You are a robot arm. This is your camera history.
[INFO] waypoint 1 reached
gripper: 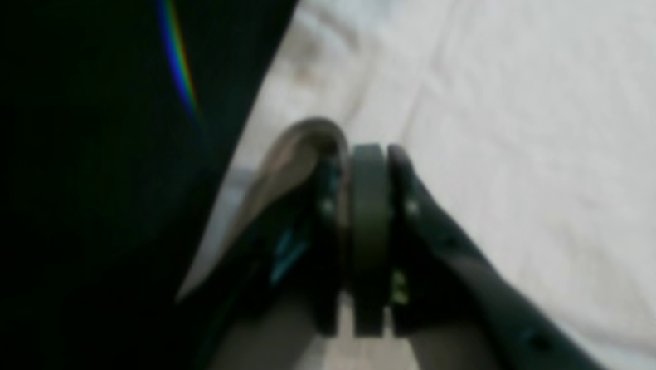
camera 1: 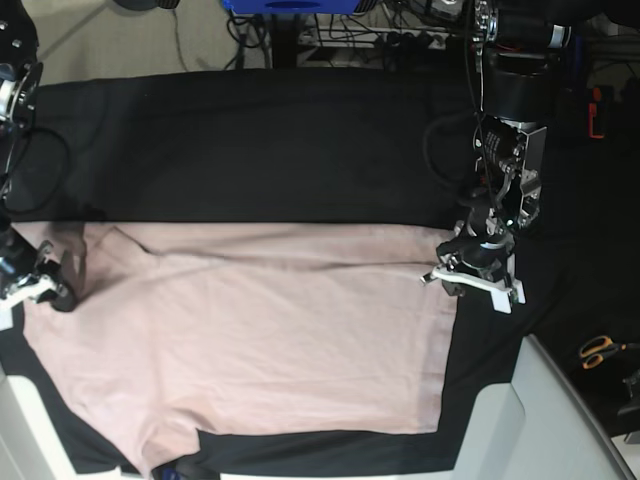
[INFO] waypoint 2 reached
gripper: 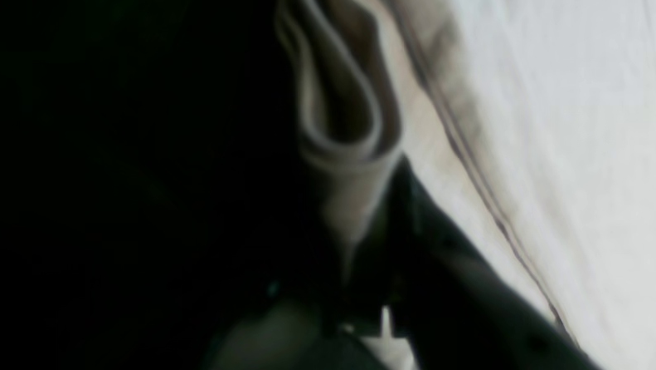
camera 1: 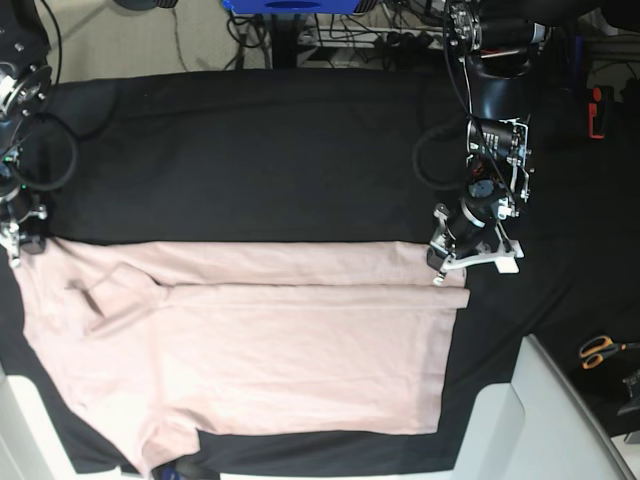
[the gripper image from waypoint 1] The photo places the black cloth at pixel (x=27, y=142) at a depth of 13 centimetres.
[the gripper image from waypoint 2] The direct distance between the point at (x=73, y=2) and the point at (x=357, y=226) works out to 7 centimetres.
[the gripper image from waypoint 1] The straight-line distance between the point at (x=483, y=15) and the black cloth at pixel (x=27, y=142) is 17 centimetres.
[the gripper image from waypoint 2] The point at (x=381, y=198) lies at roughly 10 centimetres from the camera.
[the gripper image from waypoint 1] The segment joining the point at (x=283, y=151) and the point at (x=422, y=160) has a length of 5 centimetres.
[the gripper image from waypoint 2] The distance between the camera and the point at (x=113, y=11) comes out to 8 centimetres.
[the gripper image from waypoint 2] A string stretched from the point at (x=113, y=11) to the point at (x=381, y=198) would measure 6 centimetres.
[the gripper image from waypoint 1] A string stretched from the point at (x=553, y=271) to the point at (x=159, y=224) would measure 14 centimetres.
